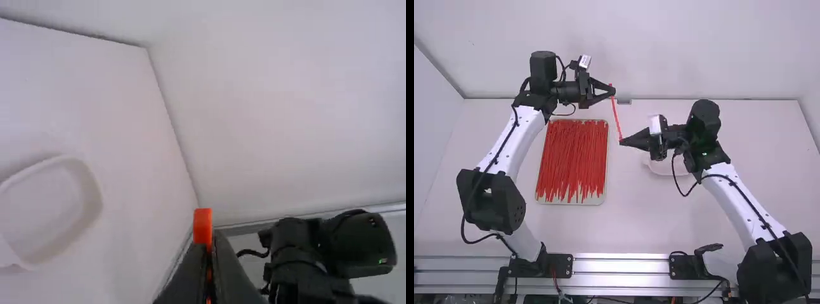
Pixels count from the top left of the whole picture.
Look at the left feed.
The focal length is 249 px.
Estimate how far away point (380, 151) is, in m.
0.81
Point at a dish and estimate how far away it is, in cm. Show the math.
Pixel: (47, 209)
Endpoints: (50, 158), (50, 258)
Apparent span = 258 − 158 = 100 px
True span ≈ 15.8 cm
Depth = focal length × true span / apparent span = 249 × 15.8 / 100 = 39.3 cm
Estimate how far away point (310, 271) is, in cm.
23.2
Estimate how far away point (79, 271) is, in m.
0.45
